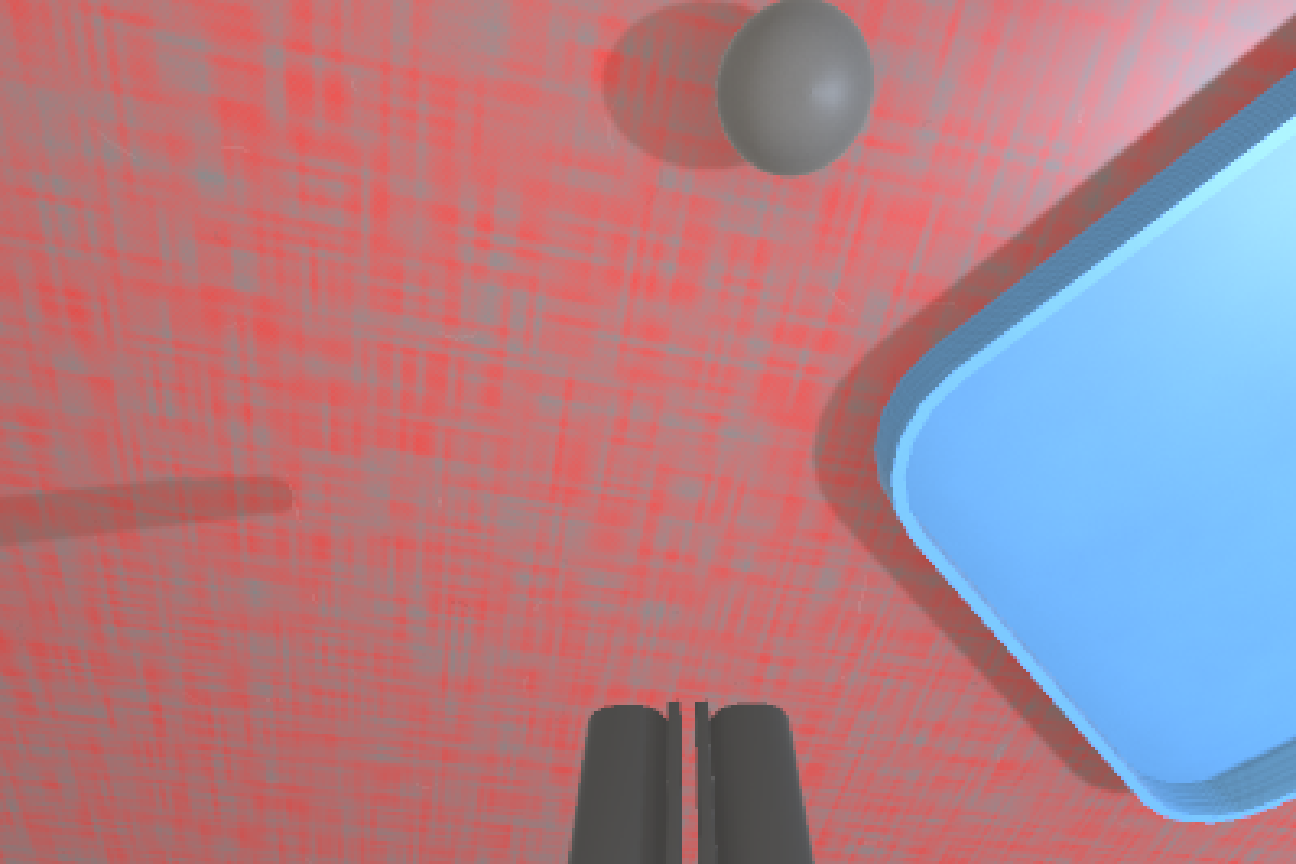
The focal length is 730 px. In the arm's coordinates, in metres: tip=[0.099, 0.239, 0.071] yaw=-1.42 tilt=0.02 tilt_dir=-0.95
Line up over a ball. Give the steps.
Ball: at (794, 86)
Going straight down, the gripper lands at: (677, 447)
Error right in the image ~ 0.021 m
Error up in the image ~ 0.081 m
Image right, in the arm's axes = (cos(yaw), sin(yaw)) = (cos(-1.42), sin(-1.42)) = (0.150, -0.989)
Image up, in the arm's axes = (-sin(yaw), cos(yaw)) = (0.989, 0.150)
Move = error right * image right + error up * image up = 0.021 * (0.150, -0.989) + 0.081 * (0.989, 0.150) = (0.083, -0.009) m
Target = tip + move = (0.099, 0.239) + (0.083, -0.009) = (0.182, 0.230) m
Distance to move = sqrt(0.083**2 + (-0.009)**2) = 0.083 m
Lined up to begin with (within 0.02 m)? 0.083 >= 0.02, so no
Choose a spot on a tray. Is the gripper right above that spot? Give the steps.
Tray: at (1255, 423)
Going straight down, the gripper lands at: (677, 447)
Error right in the image ~ 0.146 m
Error up in the image ~ 0.004 m
Image right, in the arm's axes = (cos(yaw), sin(yaw)) = (cos(-1.42), sin(-1.42)) = (0.150, -0.989)
Image up, in the arm's axes = (-sin(yaw), cos(yaw)) = (0.989, 0.150)
Move = error right * image right + error up * image up = 0.146 * (0.150, -0.989) + 0.004 * (0.989, 0.150) = (0.026, -0.144) m
Target = tip + move = (0.099, 0.239) + (0.026, -0.144) = (0.125, 0.095) m
Distance to move = sqrt(0.026**2 + (-0.144)**2) = 0.146 m
Lined up (within 0.02 m)? 0.146 >= 0.02, so no
